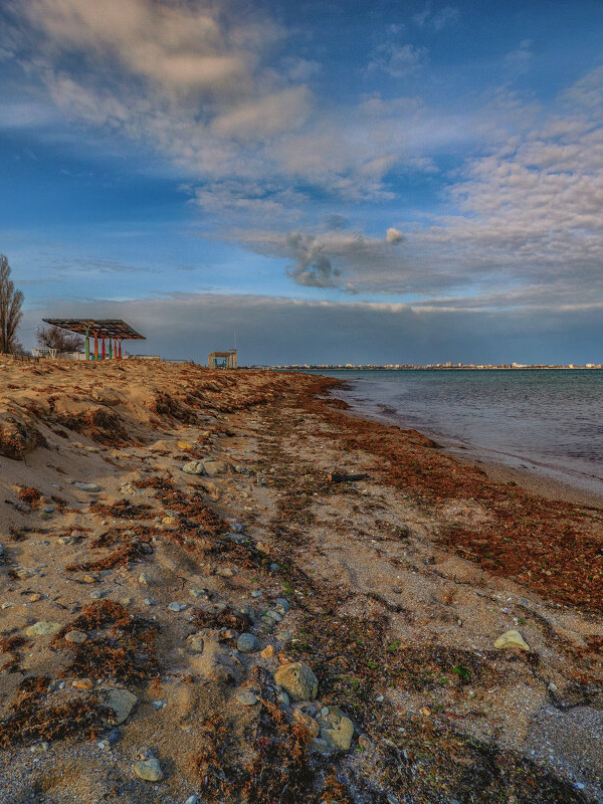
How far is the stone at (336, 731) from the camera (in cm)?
248.0
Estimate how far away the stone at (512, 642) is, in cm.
338.5
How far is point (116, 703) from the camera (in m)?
2.35
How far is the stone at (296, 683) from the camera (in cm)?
275.0
